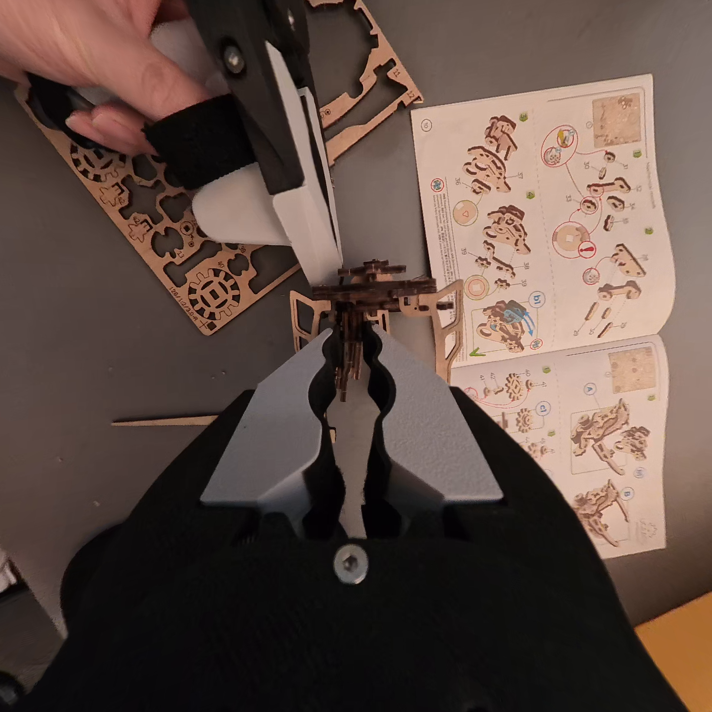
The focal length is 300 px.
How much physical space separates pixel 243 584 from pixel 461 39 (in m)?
0.256

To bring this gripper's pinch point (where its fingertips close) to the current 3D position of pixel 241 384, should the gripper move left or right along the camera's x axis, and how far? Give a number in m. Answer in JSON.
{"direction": "left", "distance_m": 0.070}

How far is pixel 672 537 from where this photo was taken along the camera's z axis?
0.210 metres

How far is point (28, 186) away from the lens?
170 mm

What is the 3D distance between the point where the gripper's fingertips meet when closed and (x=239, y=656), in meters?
0.126

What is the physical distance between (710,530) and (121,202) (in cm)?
43.8

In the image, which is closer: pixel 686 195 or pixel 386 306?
pixel 386 306

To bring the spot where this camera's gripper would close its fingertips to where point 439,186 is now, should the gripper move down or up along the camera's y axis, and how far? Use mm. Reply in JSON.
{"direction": "up", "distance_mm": 87}

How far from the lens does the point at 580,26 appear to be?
167 mm

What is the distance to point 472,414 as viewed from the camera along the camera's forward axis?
0.280 ft

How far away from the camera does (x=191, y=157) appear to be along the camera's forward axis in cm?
11.1

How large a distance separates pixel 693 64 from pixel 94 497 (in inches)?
17.59

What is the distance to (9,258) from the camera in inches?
6.85

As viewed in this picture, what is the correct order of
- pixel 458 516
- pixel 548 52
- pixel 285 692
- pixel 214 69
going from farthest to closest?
pixel 548 52 → pixel 214 69 → pixel 458 516 → pixel 285 692

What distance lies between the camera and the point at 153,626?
0.143 feet

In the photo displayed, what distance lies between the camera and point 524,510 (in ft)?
0.203

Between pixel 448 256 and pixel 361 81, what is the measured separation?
0.106 metres

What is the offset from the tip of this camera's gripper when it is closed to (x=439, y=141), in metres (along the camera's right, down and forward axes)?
(0.050, -0.111, 0.020)

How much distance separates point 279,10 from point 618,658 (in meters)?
0.180

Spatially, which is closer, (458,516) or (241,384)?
(458,516)

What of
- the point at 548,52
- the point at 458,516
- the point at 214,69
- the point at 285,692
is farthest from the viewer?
the point at 548,52

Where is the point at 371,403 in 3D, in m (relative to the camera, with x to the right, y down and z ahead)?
(0.010, 0.031, 0.193)

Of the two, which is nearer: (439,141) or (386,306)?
(386,306)

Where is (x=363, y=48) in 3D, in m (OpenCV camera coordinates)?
(0.004, -0.171, 0.166)

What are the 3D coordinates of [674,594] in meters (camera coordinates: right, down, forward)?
(0.230, 0.172, 0.216)

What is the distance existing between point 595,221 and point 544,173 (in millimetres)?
41

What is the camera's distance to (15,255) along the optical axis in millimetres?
174
